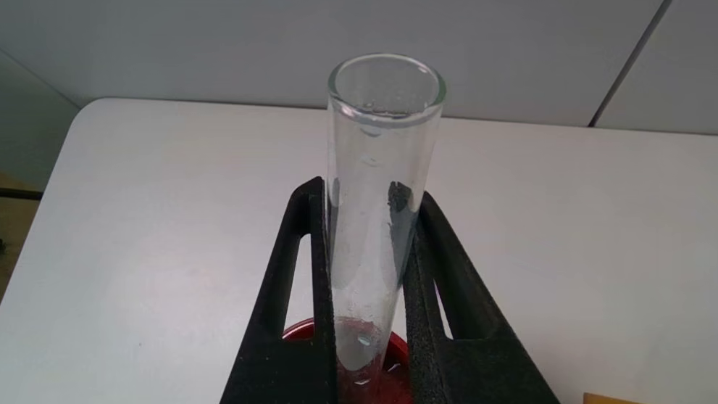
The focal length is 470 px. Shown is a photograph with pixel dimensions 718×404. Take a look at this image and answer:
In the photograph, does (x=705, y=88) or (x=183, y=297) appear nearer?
(x=705, y=88)

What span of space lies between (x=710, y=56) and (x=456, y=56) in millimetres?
116

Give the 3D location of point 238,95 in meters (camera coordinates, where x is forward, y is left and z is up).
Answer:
(0.347, 0.091, 0.080)

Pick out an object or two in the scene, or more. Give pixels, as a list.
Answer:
- emptied clear test tube [377, 223]

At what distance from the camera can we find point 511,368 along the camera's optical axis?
0.077m

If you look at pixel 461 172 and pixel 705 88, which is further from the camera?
pixel 461 172

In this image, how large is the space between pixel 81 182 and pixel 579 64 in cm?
35.6

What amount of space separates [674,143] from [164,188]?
343 mm

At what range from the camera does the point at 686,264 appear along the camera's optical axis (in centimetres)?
27.4

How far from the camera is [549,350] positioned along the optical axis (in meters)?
0.268

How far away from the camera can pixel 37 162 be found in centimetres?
64.9

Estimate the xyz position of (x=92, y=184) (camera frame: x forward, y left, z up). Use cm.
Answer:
(35.4, 21.2, 1.4)

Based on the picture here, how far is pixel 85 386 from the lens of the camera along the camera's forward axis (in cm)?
29.7

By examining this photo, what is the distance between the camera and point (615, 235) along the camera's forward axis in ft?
0.938

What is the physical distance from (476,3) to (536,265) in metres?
0.154

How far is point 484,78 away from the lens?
0.279 m

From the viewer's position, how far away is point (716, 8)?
0.676ft

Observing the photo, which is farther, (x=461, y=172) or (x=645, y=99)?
(x=461, y=172)
